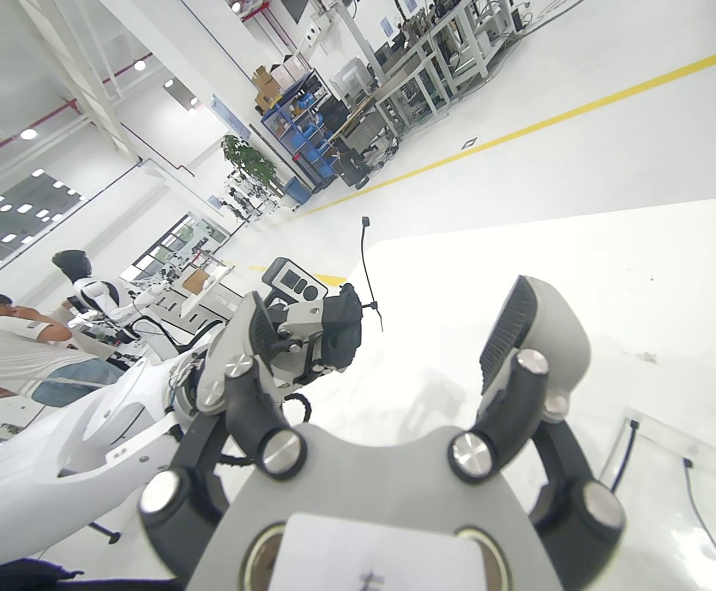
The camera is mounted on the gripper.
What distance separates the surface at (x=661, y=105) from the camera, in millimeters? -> Depth: 1228 mm.
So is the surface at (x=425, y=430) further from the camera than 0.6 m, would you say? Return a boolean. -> false
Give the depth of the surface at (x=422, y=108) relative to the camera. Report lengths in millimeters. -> Roughly 3703 mm from the viewpoint.
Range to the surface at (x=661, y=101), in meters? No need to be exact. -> Roughly 1.24 m from the viewpoint.
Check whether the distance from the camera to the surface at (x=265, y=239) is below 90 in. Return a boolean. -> false
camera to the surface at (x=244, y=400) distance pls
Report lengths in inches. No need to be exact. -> 3 in, roughly.
